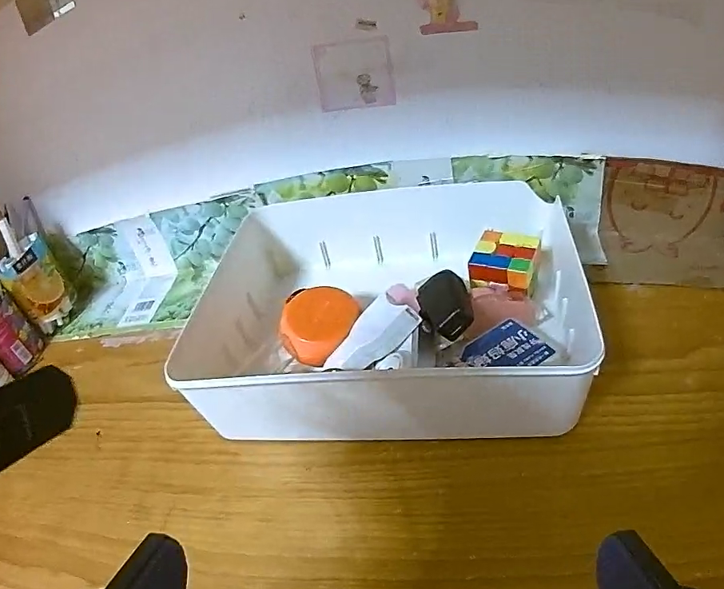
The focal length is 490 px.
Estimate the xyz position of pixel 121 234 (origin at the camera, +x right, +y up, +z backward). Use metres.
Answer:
(-0.321, 0.093, -0.608)

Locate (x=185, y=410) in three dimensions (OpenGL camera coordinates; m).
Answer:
(-0.168, -0.104, -0.438)

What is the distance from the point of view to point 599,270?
1.521 feet

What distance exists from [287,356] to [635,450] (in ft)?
1.027

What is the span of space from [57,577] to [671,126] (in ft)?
2.351

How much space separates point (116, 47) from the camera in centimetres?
44.0

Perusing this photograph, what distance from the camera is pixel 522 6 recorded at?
1.226 feet

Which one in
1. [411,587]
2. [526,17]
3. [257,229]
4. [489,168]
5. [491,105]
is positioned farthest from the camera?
[257,229]

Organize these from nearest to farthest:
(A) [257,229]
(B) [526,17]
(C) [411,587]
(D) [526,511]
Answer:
1. (C) [411,587]
2. (D) [526,511]
3. (B) [526,17]
4. (A) [257,229]

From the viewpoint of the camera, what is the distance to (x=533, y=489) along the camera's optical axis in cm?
30.6

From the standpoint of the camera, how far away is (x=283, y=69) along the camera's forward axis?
1.476ft

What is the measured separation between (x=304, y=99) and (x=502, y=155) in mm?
203

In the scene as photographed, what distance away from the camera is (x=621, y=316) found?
41.3cm

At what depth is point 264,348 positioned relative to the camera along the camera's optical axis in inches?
18.78

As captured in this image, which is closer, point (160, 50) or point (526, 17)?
point (526, 17)

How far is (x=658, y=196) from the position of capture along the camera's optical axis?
1.512ft

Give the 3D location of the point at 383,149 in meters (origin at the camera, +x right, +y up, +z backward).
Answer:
(0.021, 0.150, -0.493)

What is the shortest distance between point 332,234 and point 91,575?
407mm

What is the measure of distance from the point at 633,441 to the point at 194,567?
34.4 cm

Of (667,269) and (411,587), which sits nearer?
(411,587)

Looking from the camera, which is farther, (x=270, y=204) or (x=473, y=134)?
(x=270, y=204)

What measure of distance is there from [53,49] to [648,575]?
653 millimetres

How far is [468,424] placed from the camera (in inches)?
13.04
